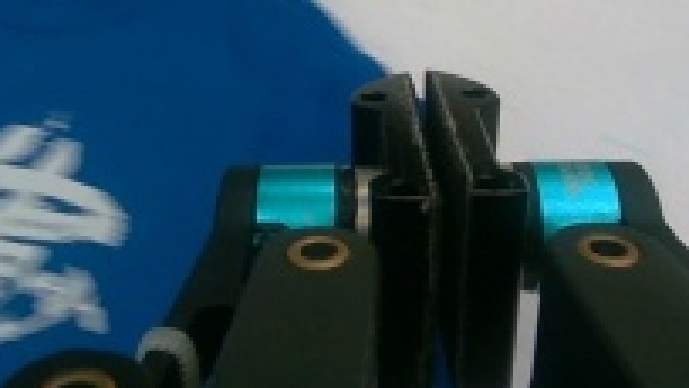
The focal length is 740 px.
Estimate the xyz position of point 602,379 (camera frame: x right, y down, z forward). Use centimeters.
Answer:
(2.2, 1.6, 6.3)

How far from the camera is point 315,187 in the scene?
0.305 ft

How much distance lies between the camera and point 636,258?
73 mm

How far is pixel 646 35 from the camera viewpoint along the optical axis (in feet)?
0.689

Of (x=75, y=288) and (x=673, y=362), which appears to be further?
(x=75, y=288)

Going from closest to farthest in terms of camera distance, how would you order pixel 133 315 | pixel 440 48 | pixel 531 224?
pixel 531 224 → pixel 133 315 → pixel 440 48

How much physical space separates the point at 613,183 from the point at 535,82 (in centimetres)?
12.3

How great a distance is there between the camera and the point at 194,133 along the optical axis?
0.697ft

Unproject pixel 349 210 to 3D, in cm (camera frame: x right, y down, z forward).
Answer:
(0.1, 0.2, 9.1)

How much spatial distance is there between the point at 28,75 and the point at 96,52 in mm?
24

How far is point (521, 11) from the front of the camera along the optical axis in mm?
223

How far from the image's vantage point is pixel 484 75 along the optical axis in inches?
8.34

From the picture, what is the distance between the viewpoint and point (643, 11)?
0.705 feet

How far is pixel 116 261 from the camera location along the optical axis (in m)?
0.194

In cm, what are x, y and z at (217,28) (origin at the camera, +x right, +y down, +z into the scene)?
(-4.0, -5.3, 23.1)

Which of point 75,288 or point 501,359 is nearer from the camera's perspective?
point 501,359

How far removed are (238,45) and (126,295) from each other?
0.084 metres

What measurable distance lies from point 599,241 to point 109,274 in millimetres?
146

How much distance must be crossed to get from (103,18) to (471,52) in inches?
4.98

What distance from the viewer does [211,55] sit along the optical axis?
0.227 metres

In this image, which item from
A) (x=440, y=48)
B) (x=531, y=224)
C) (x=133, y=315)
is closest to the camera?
(x=531, y=224)

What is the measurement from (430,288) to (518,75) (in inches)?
5.30

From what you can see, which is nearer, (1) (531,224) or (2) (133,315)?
(1) (531,224)
